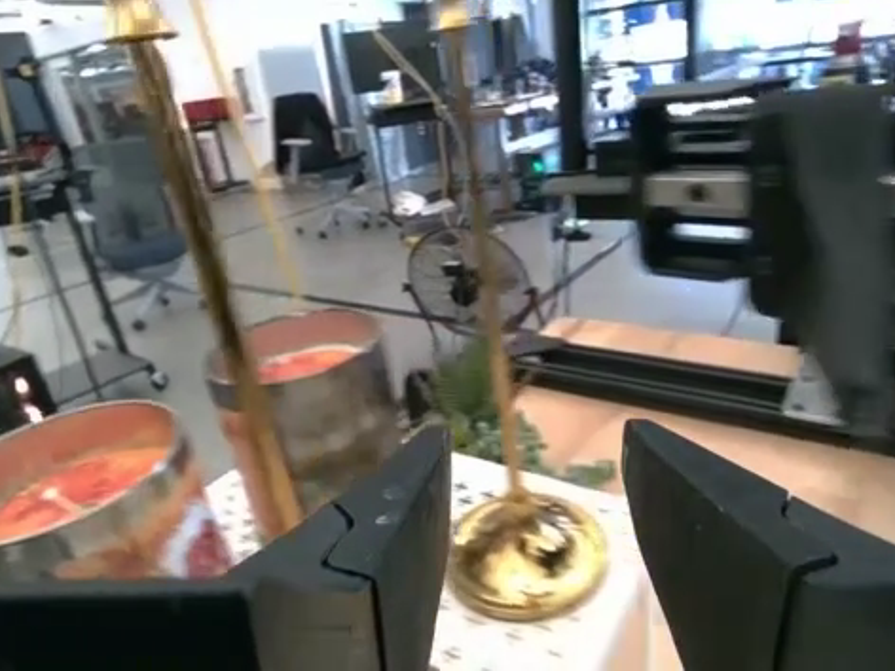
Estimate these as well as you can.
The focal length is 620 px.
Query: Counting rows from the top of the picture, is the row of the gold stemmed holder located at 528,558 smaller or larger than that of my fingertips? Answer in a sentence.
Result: The row number is larger for the gold stemmed holder located at 528,558.
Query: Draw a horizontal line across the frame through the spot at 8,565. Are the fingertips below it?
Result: No.
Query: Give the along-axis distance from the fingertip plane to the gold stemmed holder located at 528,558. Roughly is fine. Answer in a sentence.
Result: The remaining forward travel before the fingers are even with the gold stemmed holder located at 528,558 is 9 cm.
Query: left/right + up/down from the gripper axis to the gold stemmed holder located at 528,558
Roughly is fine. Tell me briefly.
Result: Move 1 cm to the right and 10 cm down.
